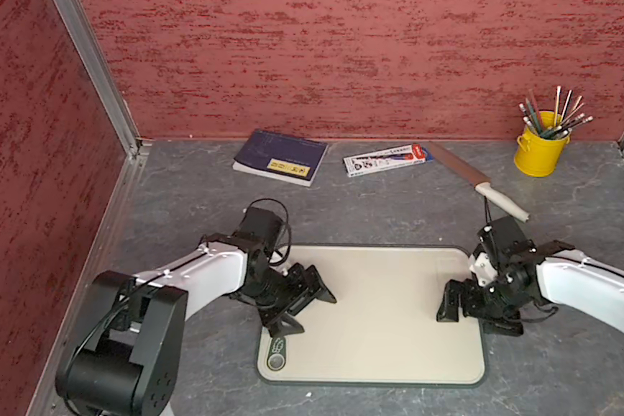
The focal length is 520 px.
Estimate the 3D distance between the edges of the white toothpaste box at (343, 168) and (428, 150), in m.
0.205
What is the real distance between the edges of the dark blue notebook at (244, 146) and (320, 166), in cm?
18.7
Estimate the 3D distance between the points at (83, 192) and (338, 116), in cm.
56.8
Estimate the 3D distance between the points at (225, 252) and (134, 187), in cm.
60.3
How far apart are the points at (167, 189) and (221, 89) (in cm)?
25.1
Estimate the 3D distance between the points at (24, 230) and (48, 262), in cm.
10.0
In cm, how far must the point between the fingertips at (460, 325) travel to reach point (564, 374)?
19.1
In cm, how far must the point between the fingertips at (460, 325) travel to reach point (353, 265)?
23.7
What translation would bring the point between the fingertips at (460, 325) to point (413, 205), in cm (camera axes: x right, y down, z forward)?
-6.2, -20.8, 19.7
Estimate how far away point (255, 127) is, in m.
1.242
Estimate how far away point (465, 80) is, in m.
1.134
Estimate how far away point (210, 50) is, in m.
1.072
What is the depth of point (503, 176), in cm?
117.5
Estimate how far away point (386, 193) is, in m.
1.139
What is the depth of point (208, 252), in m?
0.657
